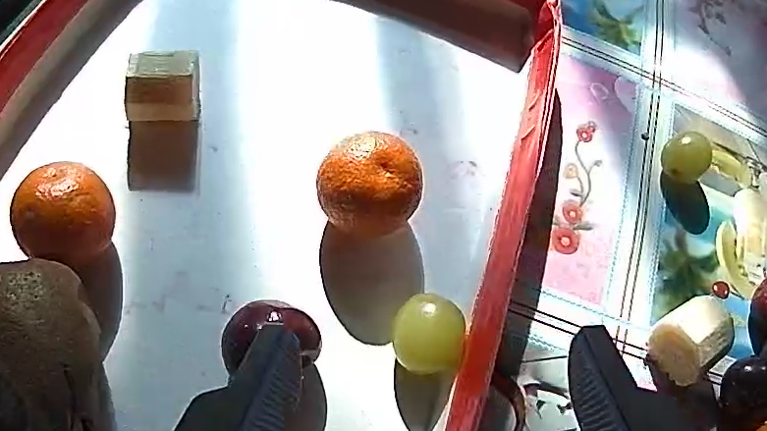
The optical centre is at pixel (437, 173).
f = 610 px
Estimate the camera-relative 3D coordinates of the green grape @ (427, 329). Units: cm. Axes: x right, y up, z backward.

(-0.2, -4.6, -18.3)

